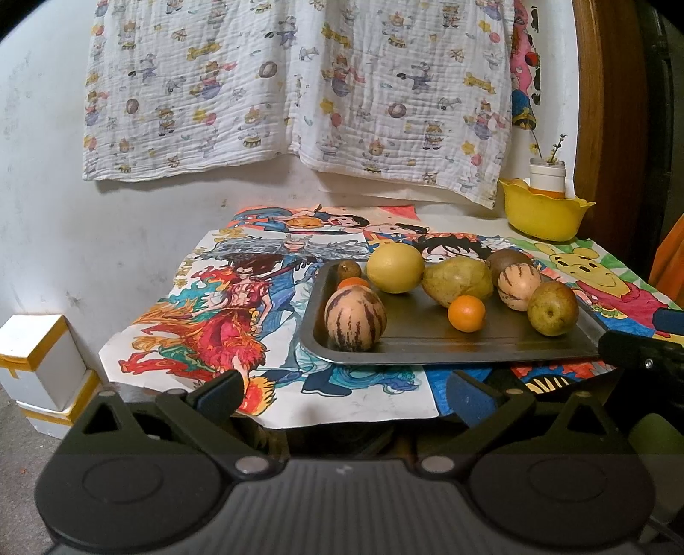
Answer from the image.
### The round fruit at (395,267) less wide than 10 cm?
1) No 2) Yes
2

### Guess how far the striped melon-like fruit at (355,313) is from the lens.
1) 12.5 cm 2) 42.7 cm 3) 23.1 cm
3

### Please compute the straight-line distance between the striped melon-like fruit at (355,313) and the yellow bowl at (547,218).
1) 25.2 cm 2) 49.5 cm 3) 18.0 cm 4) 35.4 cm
2

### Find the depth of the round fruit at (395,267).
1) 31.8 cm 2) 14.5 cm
1

